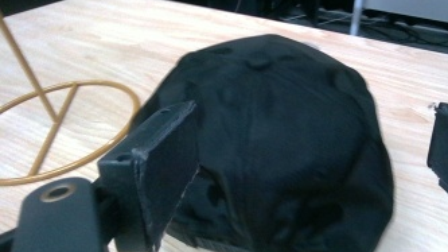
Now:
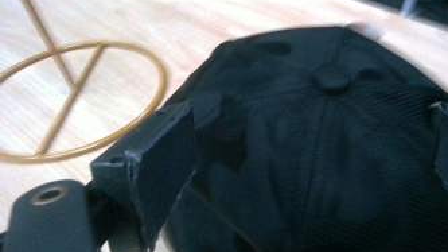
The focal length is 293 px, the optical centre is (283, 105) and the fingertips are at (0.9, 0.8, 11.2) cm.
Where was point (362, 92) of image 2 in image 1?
[281, 67]
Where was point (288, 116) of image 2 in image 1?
[231, 86]
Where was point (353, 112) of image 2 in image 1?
[275, 79]
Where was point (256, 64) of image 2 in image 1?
[207, 61]
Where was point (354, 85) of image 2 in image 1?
[275, 63]
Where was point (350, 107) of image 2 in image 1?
[273, 76]
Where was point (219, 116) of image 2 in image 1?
[187, 98]
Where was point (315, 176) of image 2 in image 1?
[252, 119]
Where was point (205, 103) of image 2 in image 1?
[173, 90]
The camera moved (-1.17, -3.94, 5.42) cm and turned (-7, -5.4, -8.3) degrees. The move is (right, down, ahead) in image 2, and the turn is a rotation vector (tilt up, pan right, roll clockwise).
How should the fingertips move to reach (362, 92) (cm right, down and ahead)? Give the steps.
Same point in image 1: (281, 67)
Lens distortion: small
Corrected for the turn = (281, 67) rotated by (7, 5.4, 8.3) degrees = (317, 32)
Disparity in y = 32 - 92 = -60 px
Pixels from centre = 32 - 105 = -73 px
Depth = (focal length × move down - pixels from centre × move ahead) / disparity = (293 × (-3.94) - (-73) × 5.42) / (-60) = (-1154.42 - (-395.66)) / (-60) = -758.76 / (-60) = 12.6 cm
Right of the camera = (x - centre x) × depth / focal length = (362 - 283) × 12.6 / 293 = 3.4 cm
Down from the camera = (y - centre y) × depth / focal length = (92 - 105) × 12.6 / 293 = -0.6 cm
From the fingertips = (right, down, depth) - fingertips = (3.4, -0.6, 12.6) - (0.9, 0.8, 11.2) = (2.5, -1.4, 1.4) cm
Between the fingers? no
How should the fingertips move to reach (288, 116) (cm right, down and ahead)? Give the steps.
Same point in image 1: (231, 86)
Lens distortion: small
Corrected for the turn = (231, 86) rotated by (7, 5.4, 8.3) degrees = (264, 45)
Disparity in y = 45 - 116 = -71 px
Pixels from centre = 45 - 105 = -60 px
Depth = (focal length × move down - pixels from centre × move ahead) / disparity = (293 × (-3.94) - (-60) × 5.42) / (-71) = (-1154.42 - (-325.2)) / (-71) = -829.22 / (-71) = 11.7 cm
Right of the camera = (x - centre x) × depth / focal length = (288 - 283) × 11.7 / 293 = 0.2 cm
Down from the camera = (y - centre y) × depth / focal length = (116 - 105) × 11.7 / 293 = 0.4 cm
From the fingertips = (right, down, depth) - fingertips = (0.2, 0.4, 11.7) - (0.9, 0.8, 11.2) = (-0.7, -0.4, 0.5) cm
Between the fingers? yes
